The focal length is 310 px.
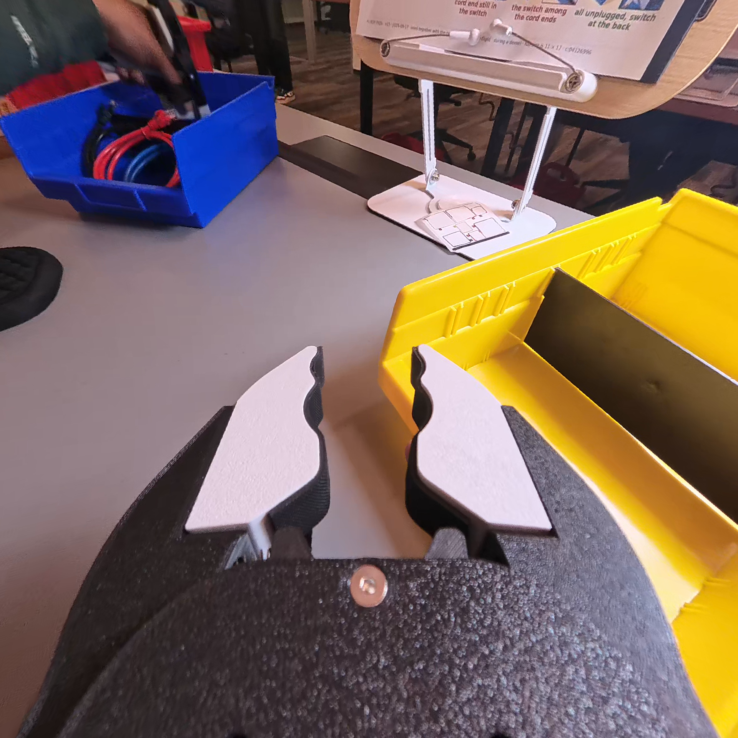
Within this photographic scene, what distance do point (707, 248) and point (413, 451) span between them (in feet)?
1.107

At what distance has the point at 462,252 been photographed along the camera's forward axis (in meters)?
0.371

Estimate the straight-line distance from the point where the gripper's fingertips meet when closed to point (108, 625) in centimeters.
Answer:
11.5

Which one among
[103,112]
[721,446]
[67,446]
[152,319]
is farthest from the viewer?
[103,112]

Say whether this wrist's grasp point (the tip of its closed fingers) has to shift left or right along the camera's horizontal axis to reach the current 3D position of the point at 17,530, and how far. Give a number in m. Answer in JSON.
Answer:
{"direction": "left", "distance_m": 0.212}

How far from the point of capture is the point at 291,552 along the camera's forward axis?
0.057 m

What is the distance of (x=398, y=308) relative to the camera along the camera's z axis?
6.83 inches

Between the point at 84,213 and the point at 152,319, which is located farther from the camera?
the point at 84,213

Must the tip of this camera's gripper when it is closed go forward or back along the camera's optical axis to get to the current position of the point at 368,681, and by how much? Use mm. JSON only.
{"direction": "back", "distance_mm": 104}

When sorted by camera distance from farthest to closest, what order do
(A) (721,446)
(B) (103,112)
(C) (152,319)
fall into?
(B) (103,112) → (C) (152,319) → (A) (721,446)

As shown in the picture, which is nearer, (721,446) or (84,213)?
(721,446)

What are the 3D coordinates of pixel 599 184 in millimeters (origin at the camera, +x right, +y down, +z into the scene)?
(1396, -1119, 1876)

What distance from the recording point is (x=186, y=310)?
308 mm

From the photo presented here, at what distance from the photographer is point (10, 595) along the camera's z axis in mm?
168

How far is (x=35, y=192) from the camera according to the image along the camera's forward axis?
17.89 inches

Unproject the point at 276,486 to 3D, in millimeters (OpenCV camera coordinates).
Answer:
(-21, 26, 70)

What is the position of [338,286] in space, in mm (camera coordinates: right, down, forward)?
(-33, -89, 334)

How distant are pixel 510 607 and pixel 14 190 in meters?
0.744

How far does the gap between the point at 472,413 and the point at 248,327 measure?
25.6cm

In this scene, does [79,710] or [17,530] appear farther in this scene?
[17,530]

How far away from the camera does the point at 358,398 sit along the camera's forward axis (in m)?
0.249

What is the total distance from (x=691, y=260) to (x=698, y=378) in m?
0.153

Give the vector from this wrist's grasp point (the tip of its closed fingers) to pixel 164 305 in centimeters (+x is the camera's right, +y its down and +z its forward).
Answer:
(-20.4, -5.5, 16.6)

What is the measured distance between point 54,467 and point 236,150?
1.394 feet

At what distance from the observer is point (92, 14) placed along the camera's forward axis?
1.090ft

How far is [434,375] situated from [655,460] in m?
0.219

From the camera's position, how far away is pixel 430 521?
0.239 feet
